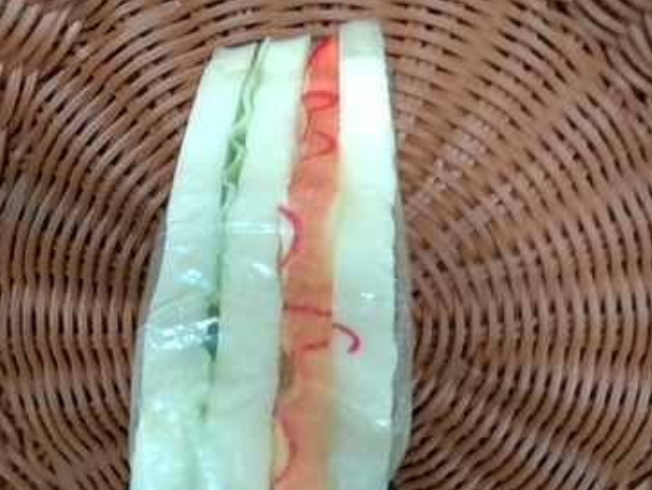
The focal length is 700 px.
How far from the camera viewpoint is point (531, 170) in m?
0.200

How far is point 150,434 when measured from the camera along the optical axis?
0.120m

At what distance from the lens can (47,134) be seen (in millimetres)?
207

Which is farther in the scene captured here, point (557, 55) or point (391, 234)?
point (557, 55)

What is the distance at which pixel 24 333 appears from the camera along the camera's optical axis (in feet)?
0.716

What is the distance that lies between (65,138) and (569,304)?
15.6 cm

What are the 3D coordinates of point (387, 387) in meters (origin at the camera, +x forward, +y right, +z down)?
(0.124, 0.011, 0.025)

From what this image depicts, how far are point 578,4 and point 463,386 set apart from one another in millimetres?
113

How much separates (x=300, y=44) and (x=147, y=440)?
0.098m

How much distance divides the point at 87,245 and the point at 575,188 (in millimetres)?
146

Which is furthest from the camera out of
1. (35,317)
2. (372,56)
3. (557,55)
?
(35,317)

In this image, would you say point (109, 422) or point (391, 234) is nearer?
point (391, 234)

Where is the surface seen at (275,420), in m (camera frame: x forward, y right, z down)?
(0.120, -0.009, 0.030)

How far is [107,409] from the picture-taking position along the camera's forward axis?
220 millimetres

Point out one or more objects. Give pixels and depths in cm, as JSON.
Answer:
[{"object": "sandwich", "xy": [275, 340], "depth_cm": 12.6}]

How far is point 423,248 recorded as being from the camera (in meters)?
0.207

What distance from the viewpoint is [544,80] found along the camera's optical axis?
0.197m

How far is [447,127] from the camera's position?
0.657 feet
